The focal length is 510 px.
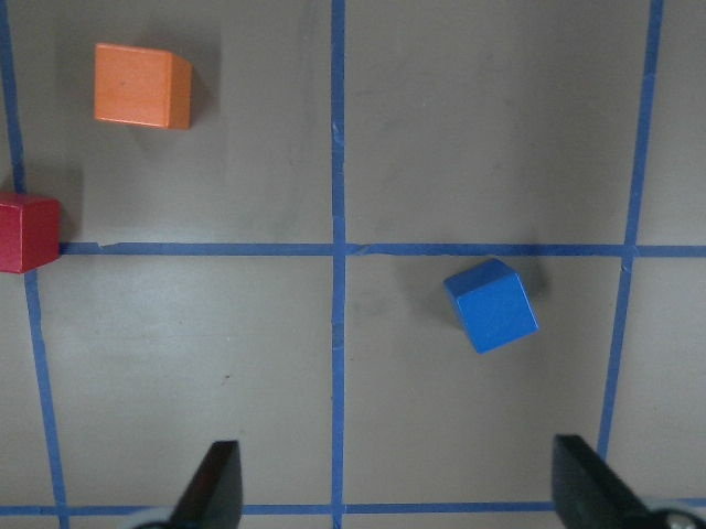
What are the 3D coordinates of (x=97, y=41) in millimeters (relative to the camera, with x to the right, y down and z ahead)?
(-191, -161, 371)

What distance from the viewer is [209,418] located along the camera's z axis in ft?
1.441

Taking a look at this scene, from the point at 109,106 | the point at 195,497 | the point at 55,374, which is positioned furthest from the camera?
the point at 55,374

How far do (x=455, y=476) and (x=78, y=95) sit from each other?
44.2 cm

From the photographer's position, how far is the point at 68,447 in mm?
441

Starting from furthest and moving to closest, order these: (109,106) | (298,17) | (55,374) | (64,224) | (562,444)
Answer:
(55,374) → (64,224) → (298,17) → (109,106) → (562,444)

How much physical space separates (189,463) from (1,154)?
29.4 centimetres

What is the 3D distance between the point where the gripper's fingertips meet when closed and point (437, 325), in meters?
0.274

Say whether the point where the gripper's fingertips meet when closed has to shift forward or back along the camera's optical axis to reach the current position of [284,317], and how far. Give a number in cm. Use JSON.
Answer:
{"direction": "forward", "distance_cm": 26.3}

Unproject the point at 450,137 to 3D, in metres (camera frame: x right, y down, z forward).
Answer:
(0.071, -0.096, 0.395)

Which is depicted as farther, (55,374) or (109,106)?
(55,374)

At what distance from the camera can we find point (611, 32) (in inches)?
15.04

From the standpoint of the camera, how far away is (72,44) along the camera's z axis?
14.59 inches

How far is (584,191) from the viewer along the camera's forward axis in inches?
16.05

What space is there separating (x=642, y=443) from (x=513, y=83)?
339 mm

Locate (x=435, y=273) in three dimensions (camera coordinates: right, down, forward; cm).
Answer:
(6.2, 1.0, 41.8)

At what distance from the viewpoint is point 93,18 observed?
367 millimetres

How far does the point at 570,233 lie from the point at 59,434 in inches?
18.31

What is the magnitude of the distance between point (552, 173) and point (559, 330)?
0.133 meters

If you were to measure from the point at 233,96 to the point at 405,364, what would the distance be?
0.840ft

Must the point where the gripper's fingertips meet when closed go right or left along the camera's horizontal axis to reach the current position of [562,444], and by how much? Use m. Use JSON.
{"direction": "right", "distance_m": 0.044}

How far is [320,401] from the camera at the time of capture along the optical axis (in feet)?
1.443

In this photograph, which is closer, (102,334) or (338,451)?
(102,334)

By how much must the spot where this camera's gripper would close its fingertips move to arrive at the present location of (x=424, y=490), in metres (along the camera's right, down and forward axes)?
(0.048, 0.149, 0.303)

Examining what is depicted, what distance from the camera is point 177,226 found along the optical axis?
403 mm

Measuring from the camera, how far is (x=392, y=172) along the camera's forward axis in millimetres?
400

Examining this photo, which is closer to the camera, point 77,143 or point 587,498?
point 587,498
